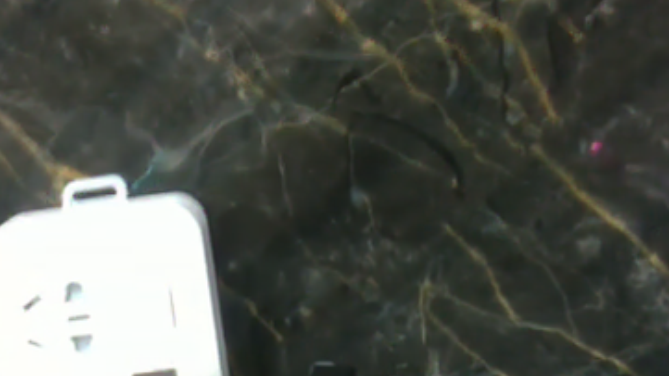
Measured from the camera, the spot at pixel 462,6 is 0.283 meters away.
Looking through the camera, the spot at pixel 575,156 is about 0.294 meters away.
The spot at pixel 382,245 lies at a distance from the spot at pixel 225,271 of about 0.055 meters.
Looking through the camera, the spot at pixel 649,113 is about 0.294 meters away.
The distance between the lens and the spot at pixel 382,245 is 0.293 meters.
